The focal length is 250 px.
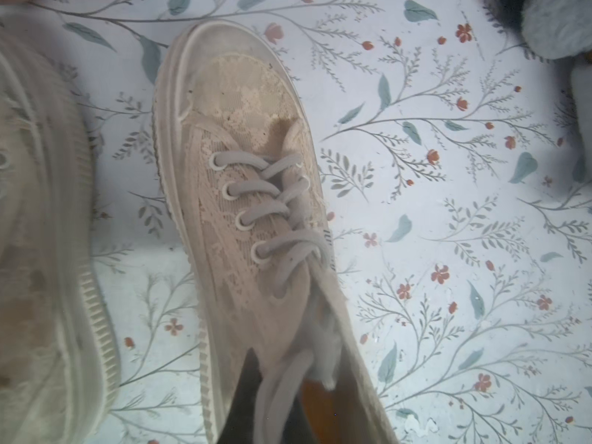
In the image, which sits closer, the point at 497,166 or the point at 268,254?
the point at 268,254

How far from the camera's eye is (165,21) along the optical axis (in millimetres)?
175

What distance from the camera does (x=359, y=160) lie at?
0.675ft

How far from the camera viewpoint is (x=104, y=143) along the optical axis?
164mm

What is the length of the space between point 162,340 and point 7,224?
111 mm

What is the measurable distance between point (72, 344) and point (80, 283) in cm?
3.5

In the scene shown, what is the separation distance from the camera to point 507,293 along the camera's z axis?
0.230m

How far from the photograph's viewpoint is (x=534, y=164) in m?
0.238

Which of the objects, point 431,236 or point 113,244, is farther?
point 431,236

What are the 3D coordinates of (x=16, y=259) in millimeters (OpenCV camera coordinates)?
(-143, 18, 113)

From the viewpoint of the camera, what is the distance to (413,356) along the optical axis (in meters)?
0.213

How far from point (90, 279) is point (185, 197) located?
0.110m

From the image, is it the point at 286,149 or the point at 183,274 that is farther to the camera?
the point at 183,274

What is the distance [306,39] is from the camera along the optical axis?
198 millimetres

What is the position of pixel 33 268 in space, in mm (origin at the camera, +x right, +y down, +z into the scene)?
(-140, 23, 119)

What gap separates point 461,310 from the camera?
0.222 m

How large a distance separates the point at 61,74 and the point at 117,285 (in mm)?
145
